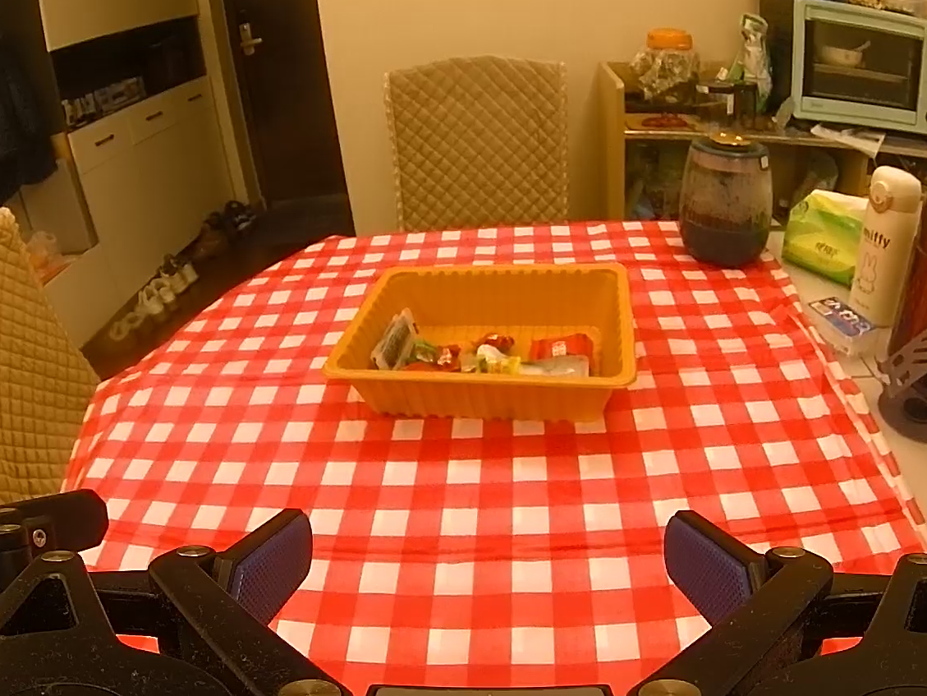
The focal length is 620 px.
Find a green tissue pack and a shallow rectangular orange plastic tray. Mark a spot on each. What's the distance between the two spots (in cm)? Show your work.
Green tissue pack: at (820, 237), depth ≈ 73.3 cm
Shallow rectangular orange plastic tray: at (456, 304), depth ≈ 69.1 cm
Difference in the image plane ≈ 49.8 cm
Depth difference = 73.3 - 69.1 = 4.2 cm
Total distance = √(difference in the image plane² + depth difference²) = √(49.8² + 4.2²) = 50.0 cm
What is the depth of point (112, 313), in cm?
227.6
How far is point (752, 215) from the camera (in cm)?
72.2
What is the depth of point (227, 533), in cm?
46.9
